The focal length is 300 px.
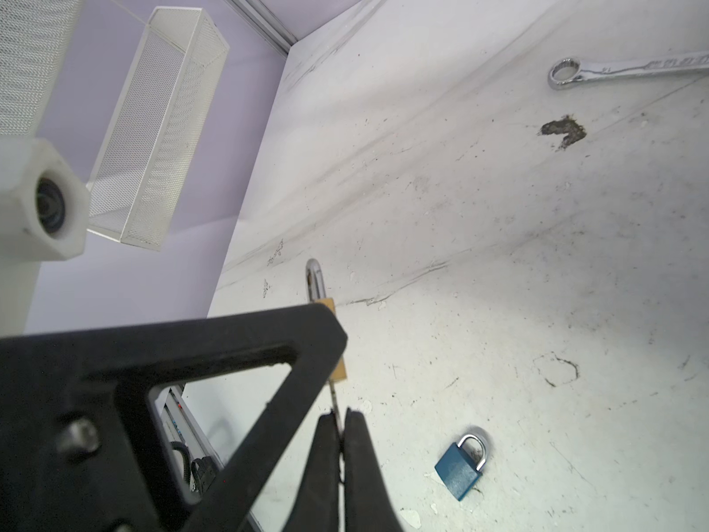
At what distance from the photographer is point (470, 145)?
28.9cm

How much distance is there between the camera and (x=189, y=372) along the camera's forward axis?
74 mm

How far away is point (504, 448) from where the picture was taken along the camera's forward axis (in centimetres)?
21.6

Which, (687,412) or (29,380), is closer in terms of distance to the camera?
(29,380)

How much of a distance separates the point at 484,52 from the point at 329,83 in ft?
0.848

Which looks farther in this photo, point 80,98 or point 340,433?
point 80,98

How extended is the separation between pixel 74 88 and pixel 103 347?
566mm

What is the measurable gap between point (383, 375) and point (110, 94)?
562mm

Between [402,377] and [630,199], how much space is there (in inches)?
8.13

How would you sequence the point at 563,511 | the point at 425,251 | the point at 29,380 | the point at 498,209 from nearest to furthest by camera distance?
the point at 29,380 → the point at 563,511 → the point at 498,209 → the point at 425,251

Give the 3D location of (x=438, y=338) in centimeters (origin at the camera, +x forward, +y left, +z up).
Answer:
(26.5, -7.2, -5.9)

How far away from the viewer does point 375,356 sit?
0.302 metres

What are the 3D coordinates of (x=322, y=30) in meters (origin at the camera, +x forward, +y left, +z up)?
(0.544, 0.061, 0.411)

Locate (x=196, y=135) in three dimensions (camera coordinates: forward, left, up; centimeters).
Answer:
(43.9, 24.2, 18.7)

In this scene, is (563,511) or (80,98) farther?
(80,98)

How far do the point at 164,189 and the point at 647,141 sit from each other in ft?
1.665

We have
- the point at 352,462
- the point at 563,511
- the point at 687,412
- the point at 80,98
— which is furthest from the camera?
the point at 80,98

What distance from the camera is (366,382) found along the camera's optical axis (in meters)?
0.301

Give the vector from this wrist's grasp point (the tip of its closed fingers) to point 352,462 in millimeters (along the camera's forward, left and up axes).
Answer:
(-23, -6, 4)

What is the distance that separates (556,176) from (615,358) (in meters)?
0.125

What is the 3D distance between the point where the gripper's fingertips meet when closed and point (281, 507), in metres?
0.320

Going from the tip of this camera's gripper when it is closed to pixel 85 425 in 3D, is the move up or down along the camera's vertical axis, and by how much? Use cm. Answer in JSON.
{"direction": "up", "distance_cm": 1.8}

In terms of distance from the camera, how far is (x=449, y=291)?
10.57 inches

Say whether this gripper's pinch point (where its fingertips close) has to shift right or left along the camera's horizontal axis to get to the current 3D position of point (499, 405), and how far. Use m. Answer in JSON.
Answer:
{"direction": "right", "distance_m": 0.110}

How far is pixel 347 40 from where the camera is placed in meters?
0.477

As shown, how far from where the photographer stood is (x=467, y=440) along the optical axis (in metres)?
0.231

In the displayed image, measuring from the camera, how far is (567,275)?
217 millimetres
